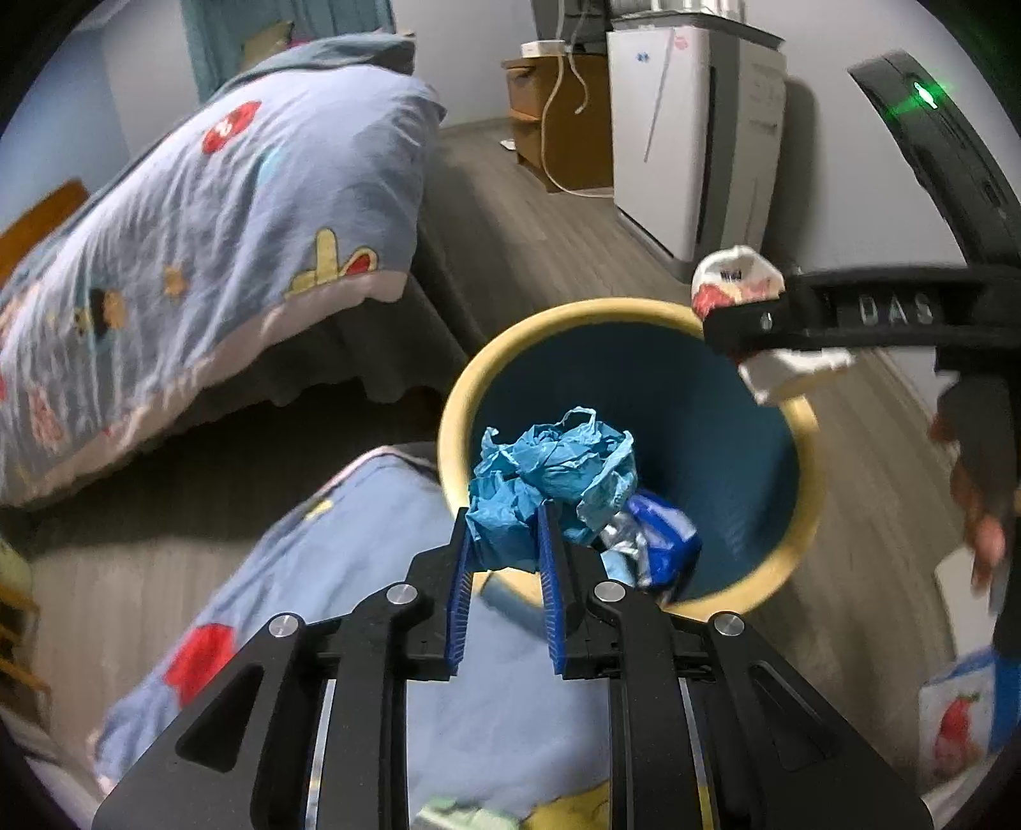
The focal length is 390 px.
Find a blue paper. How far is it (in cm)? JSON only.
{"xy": [575, 462], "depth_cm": 12.4}
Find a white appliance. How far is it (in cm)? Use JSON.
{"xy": [700, 165], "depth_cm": 56.1}
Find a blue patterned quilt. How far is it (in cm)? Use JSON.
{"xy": [274, 211], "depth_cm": 22.6}
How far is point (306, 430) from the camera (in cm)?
62.2
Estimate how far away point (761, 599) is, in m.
0.158
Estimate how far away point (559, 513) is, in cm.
12.4
